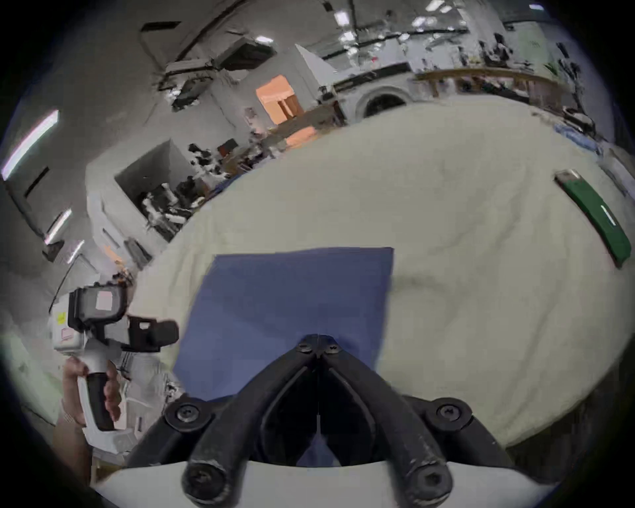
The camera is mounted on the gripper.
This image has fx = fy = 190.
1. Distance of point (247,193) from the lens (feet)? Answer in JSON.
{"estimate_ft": 2.1}
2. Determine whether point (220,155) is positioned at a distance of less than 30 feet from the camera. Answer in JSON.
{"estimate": true}
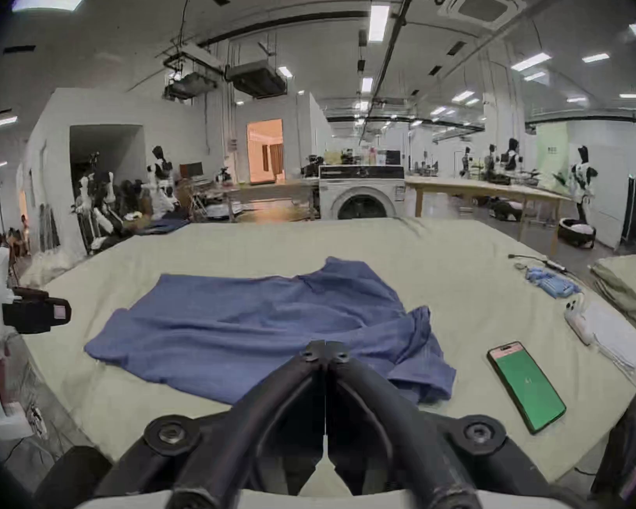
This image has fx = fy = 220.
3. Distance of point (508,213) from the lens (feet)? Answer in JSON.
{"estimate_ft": 9.7}
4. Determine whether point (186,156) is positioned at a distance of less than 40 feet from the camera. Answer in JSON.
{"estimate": true}
